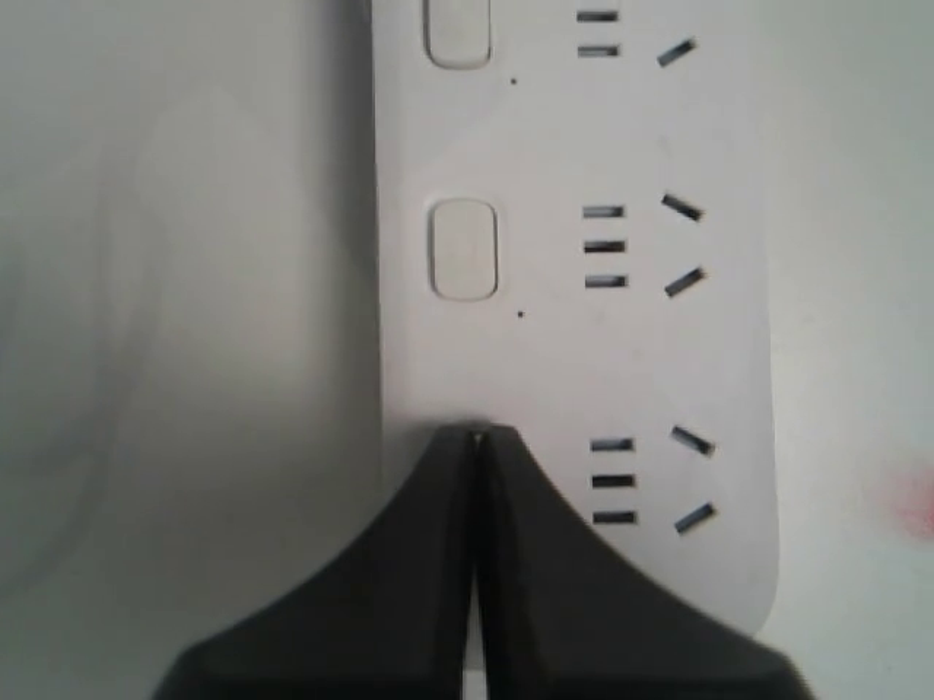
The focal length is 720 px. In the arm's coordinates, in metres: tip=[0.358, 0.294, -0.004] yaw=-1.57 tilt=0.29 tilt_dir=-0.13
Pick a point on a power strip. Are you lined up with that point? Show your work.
Power strip: at (584, 352)
Where the gripper would land: (465, 473)
Error right in the picture ≈ 0.020 m
Error up in the picture ≈ 0.028 m
Picture right, in the arm's axes = (cos(yaw), sin(yaw)) = (cos(-1.57), sin(-1.57)) = (0.001, -1.000)
Picture up, in the arm's axes = (-sin(yaw), cos(yaw)) = (1.000, 0.001)
Move = error right × picture right + error up × picture up = 0.020 × (0.001, -1.000) + 0.028 × (1.000, 0.001) = (0.028, -0.020) m
Goal = tip + move = (0.358, 0.294) + (0.028, -0.020) = (0.386, 0.274) m
Distance to move = √(0.028² + (-0.020)²) = 0.034 m
Lined up (within 0.02 m)? 0.034 ≥ 0.02, so no
